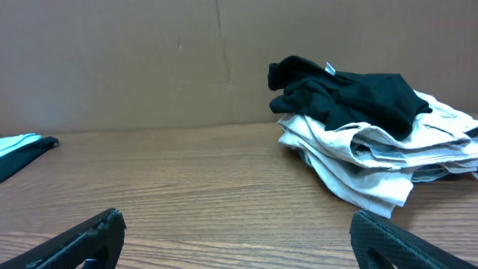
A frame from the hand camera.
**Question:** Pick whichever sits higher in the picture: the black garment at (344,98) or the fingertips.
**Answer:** The black garment at (344,98) is higher in the picture.

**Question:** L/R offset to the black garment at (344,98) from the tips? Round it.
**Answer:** I'd say 15 centimeters right.

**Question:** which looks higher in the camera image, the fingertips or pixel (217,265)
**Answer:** In the camera image, the fingertips appear higher than pixel (217,265).

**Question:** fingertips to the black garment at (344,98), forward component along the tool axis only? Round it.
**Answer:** Still 26 centimeters.

